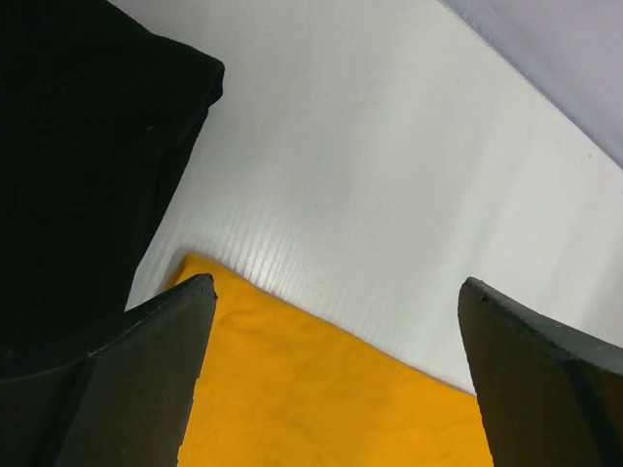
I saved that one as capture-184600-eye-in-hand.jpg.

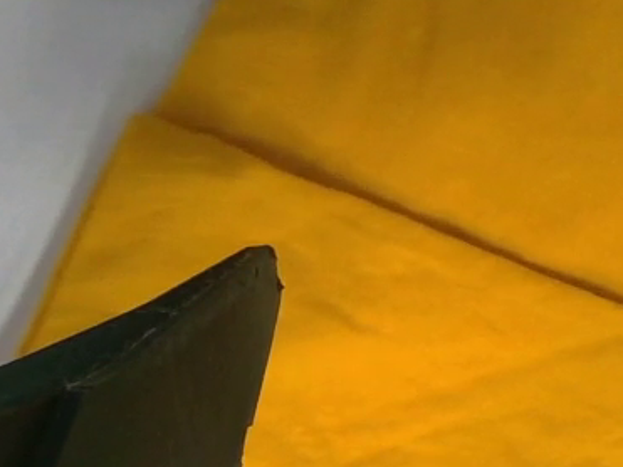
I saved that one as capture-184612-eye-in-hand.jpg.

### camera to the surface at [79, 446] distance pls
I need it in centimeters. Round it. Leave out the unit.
9

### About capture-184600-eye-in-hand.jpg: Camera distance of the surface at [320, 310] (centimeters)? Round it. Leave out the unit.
24

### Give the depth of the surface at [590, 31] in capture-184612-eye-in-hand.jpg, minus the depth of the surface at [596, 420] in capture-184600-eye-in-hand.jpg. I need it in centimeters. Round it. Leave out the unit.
9

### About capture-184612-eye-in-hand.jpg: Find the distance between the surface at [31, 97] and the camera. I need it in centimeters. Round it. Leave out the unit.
17

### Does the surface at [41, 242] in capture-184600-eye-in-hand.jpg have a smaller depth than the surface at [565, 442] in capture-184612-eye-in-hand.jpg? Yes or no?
Yes

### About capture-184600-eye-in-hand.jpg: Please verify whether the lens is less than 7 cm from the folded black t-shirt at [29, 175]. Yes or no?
No

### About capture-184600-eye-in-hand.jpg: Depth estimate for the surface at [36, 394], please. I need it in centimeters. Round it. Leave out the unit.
6

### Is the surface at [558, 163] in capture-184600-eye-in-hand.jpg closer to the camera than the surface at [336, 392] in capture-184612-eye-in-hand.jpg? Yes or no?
No

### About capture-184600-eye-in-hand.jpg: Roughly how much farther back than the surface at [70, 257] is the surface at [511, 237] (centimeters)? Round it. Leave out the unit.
14

